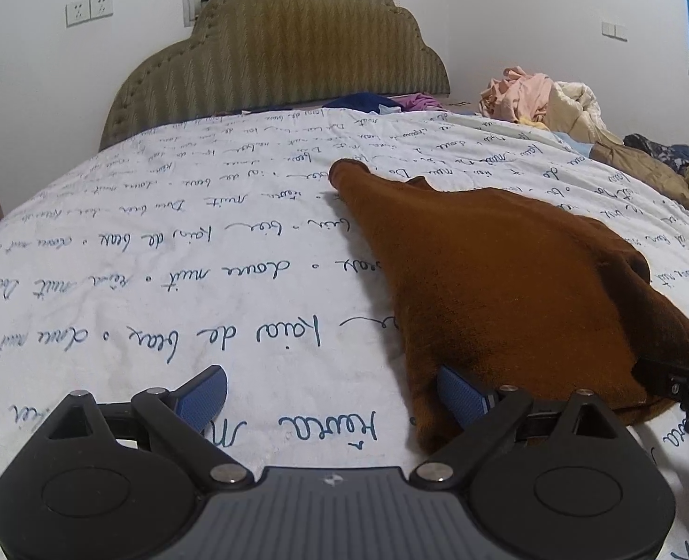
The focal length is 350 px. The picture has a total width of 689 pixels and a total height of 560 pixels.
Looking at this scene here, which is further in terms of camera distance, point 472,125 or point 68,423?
point 472,125

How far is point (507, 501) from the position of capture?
4.8 centimetres

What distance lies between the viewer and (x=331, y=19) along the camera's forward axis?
4.261ft

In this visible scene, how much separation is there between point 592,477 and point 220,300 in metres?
0.212

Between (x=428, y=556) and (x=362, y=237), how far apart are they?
258 millimetres

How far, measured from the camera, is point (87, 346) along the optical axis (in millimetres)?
171

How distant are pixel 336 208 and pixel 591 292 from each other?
23.4 cm

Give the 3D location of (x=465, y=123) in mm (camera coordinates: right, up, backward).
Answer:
(272, 349, -700)

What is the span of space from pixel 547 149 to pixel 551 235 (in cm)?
42.8

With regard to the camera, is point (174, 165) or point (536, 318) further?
point (174, 165)

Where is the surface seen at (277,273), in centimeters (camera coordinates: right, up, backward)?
(-4.6, 0.5, -24.2)

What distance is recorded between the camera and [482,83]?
78.78 inches

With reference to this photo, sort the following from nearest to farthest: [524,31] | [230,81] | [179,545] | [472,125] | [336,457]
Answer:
[179,545] < [336,457] < [472,125] < [230,81] < [524,31]

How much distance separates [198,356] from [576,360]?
0.205 m

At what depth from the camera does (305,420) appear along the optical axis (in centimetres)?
14.6

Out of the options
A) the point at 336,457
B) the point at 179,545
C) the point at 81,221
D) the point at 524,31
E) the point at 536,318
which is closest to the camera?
the point at 179,545

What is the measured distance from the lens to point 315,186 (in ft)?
1.240

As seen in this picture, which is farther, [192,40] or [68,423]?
[192,40]

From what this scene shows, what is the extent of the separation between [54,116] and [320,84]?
113.6cm

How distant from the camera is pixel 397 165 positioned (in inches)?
17.65

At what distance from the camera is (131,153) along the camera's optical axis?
0.501 metres

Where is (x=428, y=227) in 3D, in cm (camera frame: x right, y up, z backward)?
(5.5, 3.4, -22.4)

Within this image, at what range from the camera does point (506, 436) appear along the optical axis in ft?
0.244
